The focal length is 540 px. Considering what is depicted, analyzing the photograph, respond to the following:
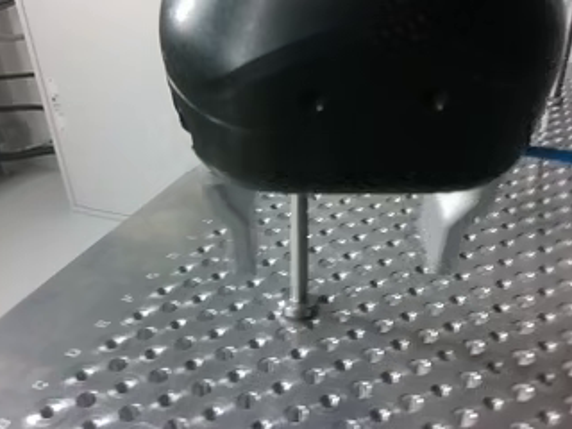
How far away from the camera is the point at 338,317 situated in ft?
0.852

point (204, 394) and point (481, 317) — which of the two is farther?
point (481, 317)

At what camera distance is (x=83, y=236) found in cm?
161.3

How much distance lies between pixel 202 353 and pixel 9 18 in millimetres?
1845

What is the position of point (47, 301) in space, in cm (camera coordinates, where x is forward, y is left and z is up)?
(27.3, 11.8, -4.3)

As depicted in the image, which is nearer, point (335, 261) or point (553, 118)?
point (335, 261)

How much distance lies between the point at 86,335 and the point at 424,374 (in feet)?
0.497

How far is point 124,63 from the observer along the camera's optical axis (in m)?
1.407

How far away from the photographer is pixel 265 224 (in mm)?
334

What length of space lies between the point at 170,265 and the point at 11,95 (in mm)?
1853

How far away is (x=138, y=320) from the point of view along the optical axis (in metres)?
0.257

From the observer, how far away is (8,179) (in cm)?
195.8

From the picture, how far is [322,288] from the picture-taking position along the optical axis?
0.275 meters

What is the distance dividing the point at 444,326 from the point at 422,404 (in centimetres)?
4.9

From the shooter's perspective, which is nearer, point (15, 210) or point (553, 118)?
point (553, 118)

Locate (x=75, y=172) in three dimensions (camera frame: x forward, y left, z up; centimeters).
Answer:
(166.0, 63.0, 12.6)

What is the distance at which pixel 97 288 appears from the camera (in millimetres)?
281

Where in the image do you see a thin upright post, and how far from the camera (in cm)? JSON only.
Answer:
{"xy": [301, 251], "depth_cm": 24.3}
